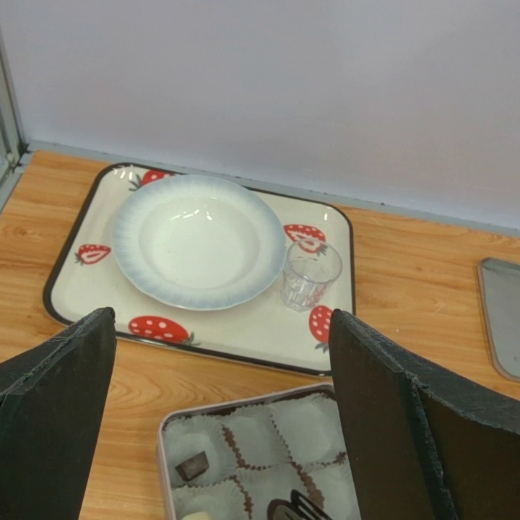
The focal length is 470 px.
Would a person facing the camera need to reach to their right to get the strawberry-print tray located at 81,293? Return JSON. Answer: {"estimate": "yes"}
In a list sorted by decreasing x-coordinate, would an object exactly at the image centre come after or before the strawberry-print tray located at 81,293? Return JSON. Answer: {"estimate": "before"}
